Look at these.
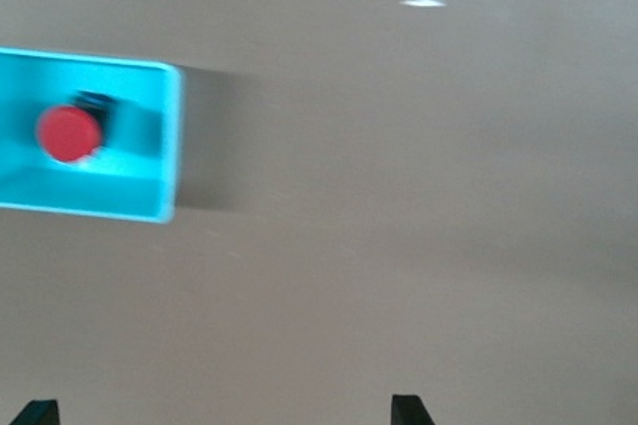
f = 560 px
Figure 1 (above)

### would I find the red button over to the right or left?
Left

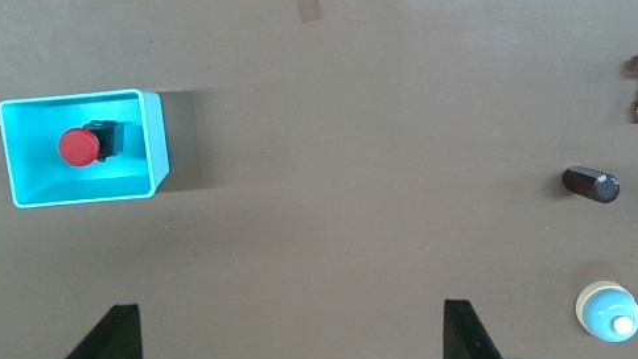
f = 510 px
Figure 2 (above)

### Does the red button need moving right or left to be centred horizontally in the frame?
Right

